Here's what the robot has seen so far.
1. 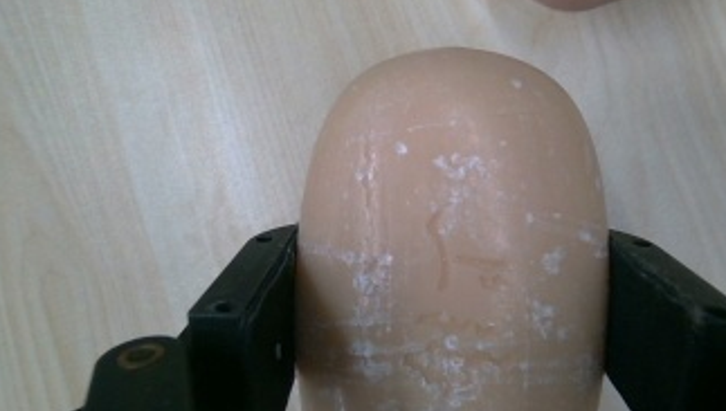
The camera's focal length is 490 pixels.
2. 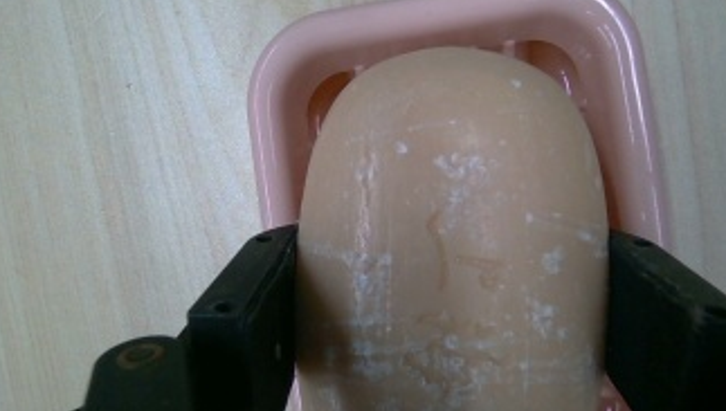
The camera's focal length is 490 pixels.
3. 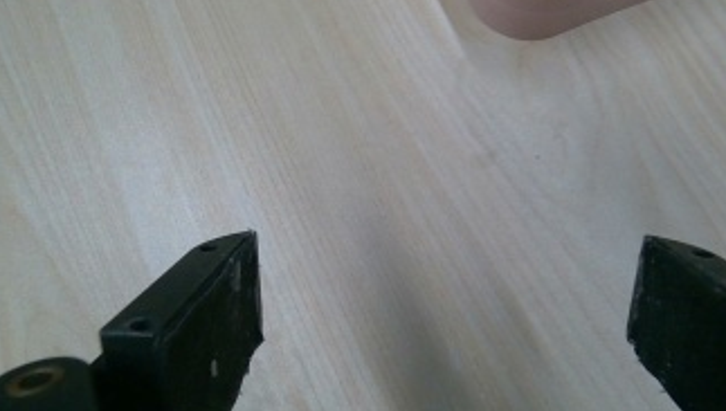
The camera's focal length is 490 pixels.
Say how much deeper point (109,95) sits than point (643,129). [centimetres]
2.6 cm.
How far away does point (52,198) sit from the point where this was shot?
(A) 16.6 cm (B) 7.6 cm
(A) 16.6 cm
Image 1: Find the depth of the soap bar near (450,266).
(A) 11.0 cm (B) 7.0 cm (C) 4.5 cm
(B) 7.0 cm
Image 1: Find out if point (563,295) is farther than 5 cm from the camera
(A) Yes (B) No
(A) Yes
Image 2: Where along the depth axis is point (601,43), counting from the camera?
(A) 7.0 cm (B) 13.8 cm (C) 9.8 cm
(C) 9.8 cm
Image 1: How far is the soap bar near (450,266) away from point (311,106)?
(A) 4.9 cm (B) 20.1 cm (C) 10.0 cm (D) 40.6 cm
(C) 10.0 cm
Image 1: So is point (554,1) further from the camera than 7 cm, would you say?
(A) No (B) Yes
(B) Yes
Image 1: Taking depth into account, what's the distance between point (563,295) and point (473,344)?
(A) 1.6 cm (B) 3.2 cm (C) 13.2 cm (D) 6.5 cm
(A) 1.6 cm
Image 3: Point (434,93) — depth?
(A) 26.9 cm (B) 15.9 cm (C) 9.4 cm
(B) 15.9 cm
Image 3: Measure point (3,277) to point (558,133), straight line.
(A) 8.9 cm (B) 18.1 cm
(B) 18.1 cm
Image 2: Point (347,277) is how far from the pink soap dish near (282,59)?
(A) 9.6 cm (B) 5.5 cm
(B) 5.5 cm
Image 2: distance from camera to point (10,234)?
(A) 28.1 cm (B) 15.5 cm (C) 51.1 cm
(B) 15.5 cm
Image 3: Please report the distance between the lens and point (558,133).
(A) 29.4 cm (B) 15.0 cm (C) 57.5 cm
(B) 15.0 cm
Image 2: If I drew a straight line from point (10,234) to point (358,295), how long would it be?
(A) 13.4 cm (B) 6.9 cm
(A) 13.4 cm
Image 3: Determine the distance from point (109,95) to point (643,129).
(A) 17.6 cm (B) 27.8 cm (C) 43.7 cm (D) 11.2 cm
(A) 17.6 cm
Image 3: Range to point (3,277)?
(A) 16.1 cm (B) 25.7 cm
(A) 16.1 cm
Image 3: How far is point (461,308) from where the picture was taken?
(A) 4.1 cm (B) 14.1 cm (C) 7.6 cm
(B) 14.1 cm
